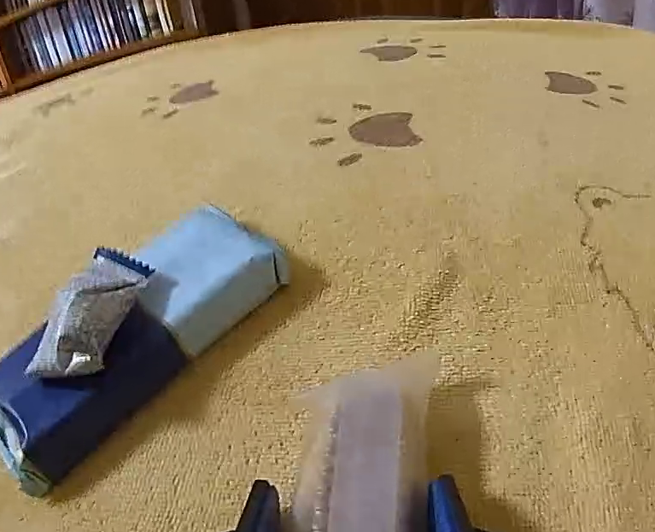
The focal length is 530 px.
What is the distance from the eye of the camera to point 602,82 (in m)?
0.314

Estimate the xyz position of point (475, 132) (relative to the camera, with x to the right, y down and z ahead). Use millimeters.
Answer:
(76, -72, 263)

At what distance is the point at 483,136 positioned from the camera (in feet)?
0.855

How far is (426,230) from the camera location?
20.3 cm

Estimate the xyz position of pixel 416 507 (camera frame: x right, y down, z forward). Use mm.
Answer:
(20, 55, 110)

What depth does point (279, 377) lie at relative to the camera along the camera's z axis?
0.516ft

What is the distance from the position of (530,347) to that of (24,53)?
2.070 m

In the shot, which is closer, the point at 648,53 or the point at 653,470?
the point at 653,470

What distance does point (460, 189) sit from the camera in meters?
0.223

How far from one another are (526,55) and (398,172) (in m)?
0.207

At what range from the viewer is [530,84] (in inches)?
12.29

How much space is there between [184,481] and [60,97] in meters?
0.445

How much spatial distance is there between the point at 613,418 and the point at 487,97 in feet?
0.738

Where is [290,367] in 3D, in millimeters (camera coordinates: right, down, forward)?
(-11, 31, 159)

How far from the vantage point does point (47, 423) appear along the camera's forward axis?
0.136m

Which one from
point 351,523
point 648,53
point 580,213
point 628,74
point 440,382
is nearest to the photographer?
point 351,523

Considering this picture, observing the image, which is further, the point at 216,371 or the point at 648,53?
the point at 648,53

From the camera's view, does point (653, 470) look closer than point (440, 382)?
Yes

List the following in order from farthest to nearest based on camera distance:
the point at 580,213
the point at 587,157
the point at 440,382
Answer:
the point at 587,157
the point at 580,213
the point at 440,382

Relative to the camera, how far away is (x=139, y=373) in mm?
153

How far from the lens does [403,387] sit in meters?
0.133

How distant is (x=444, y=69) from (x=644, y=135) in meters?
0.144
